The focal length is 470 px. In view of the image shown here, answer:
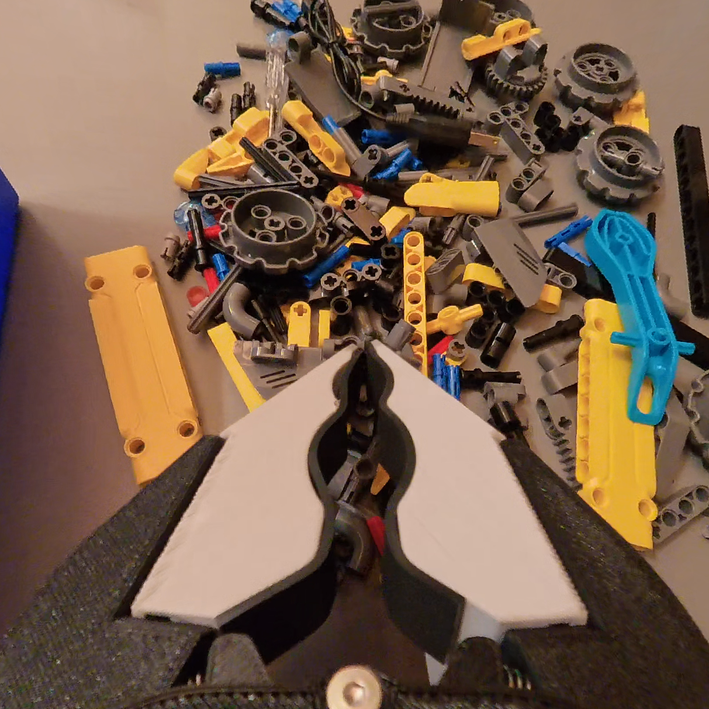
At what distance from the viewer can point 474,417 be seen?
0.100 m

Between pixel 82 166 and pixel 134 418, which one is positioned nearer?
pixel 134 418

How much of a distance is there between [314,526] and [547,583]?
36 millimetres

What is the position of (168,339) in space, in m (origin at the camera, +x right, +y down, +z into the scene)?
(-0.065, -0.004, 0.167)

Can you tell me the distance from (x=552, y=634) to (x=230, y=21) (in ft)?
0.961

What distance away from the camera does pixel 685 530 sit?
0.156m

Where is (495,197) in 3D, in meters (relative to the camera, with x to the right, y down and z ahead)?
(0.058, -0.062, 0.197)

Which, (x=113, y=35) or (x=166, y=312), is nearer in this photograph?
(x=166, y=312)

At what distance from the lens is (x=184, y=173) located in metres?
0.199

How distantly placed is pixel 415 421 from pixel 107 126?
0.665 feet

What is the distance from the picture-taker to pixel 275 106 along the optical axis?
0.223 m

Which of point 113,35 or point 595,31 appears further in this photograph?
point 595,31

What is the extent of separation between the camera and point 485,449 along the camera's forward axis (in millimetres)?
91

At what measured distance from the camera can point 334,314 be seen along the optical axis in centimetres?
16.8

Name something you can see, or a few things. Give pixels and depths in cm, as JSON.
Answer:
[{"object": "grey table", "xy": [56, 37], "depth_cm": 23.9}, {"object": "long yellow panel", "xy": [139, 359], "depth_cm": 16.4}]

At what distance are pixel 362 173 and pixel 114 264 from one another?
0.344 ft

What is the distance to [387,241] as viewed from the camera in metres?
0.193

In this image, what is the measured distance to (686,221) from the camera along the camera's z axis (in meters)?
0.212
